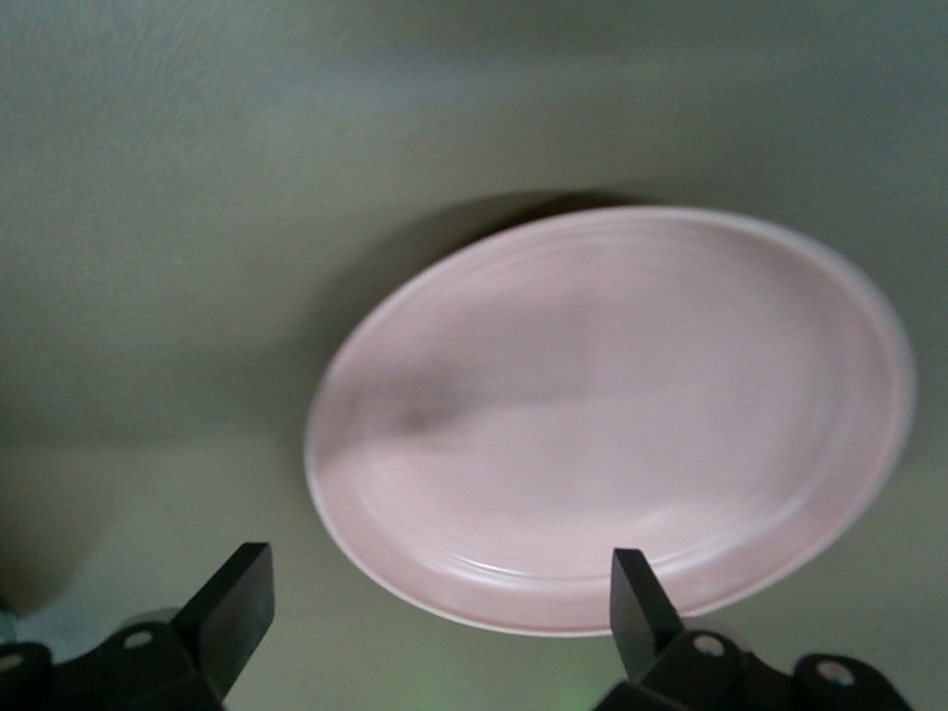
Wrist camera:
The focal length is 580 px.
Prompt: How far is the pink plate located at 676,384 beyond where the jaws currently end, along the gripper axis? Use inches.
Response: 1.8 in

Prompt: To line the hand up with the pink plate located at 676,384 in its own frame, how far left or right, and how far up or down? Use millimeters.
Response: 81 mm to the right, then 50 mm up

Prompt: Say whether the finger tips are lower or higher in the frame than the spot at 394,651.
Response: higher

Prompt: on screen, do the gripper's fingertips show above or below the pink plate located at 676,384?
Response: below

